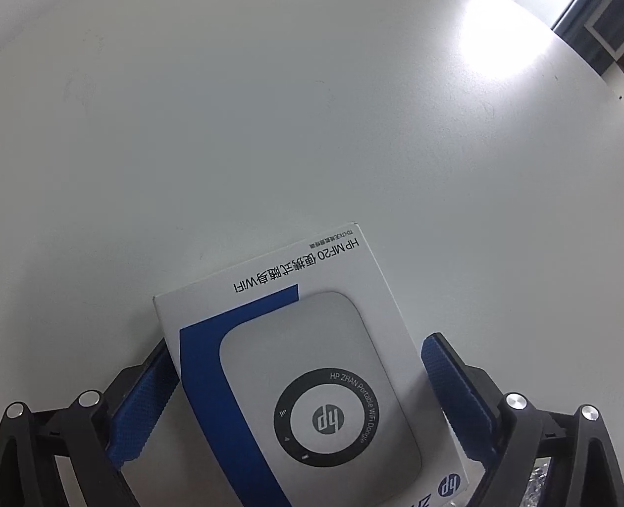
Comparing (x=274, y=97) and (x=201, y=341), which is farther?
(x=274, y=97)

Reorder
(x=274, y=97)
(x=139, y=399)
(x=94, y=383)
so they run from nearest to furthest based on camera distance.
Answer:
1. (x=139, y=399)
2. (x=94, y=383)
3. (x=274, y=97)

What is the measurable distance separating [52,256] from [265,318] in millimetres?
117

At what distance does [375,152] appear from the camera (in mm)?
153

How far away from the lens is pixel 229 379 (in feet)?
0.27

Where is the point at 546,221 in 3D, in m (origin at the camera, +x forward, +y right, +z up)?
(0.162, 0.160, 0.022)

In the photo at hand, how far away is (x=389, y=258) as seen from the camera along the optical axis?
0.13 m

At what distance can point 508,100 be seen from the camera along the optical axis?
20.3 cm

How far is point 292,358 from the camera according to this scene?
8.5 centimetres

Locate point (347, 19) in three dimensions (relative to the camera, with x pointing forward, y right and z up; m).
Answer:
(0.202, 0.032, 0.199)

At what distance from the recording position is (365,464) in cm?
7.6

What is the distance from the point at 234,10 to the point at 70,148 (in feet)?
0.56

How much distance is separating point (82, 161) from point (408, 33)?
270mm

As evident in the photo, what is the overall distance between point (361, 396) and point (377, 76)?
0.19 metres

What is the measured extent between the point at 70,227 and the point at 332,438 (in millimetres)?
148

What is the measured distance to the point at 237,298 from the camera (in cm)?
8.8

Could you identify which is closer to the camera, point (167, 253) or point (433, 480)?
point (433, 480)

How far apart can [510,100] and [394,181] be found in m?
0.18

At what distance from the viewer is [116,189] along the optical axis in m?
0.12

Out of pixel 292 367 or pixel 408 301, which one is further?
pixel 408 301

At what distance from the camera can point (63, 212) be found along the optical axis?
0.383ft

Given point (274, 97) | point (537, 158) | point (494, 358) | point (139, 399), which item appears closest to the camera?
point (139, 399)

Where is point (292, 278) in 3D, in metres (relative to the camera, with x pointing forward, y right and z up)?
(0.092, -0.006, -0.008)
